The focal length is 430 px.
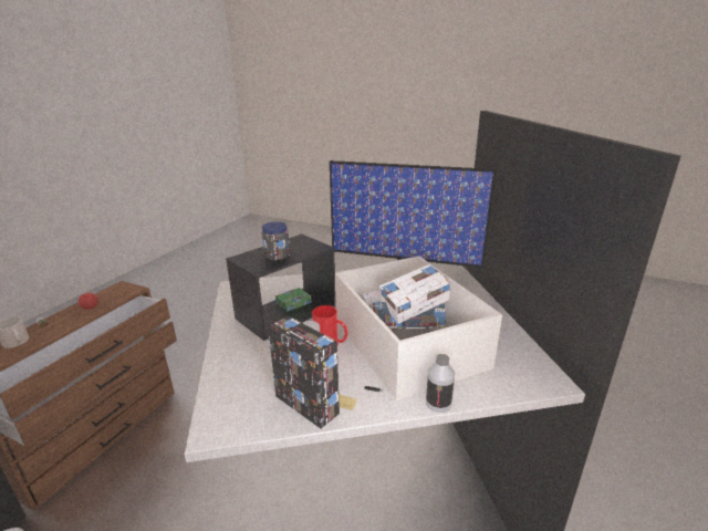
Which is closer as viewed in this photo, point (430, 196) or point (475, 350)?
point (475, 350)

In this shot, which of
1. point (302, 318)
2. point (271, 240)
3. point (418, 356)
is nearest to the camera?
point (418, 356)

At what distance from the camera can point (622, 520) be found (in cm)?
167.3

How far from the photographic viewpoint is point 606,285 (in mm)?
1024

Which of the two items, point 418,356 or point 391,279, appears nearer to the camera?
point 418,356

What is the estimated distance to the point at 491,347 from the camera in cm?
113.6

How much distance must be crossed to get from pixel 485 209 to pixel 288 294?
28.01 inches

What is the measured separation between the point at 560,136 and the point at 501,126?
31.5 centimetres

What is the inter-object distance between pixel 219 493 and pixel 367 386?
1110mm

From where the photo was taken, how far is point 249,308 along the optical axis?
1.301 m

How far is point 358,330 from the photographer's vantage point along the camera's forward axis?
1220 mm

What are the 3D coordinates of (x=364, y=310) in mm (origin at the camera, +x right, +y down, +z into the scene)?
(28, 119, 1152)

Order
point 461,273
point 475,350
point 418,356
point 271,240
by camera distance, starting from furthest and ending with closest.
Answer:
point 461,273, point 271,240, point 475,350, point 418,356

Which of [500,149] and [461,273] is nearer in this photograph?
[500,149]

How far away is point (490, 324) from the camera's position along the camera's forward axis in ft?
3.601

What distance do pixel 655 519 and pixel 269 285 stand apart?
1737mm

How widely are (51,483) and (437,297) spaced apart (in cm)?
177.3

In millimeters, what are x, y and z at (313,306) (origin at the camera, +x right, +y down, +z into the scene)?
(-136, 140, 1457)

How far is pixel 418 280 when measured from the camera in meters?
1.193

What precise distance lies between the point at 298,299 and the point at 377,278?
280 millimetres

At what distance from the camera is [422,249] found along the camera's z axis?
152.5cm

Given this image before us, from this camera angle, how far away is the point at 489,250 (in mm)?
1589

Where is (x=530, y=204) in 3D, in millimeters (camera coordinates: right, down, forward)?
(531, -185, 1305)
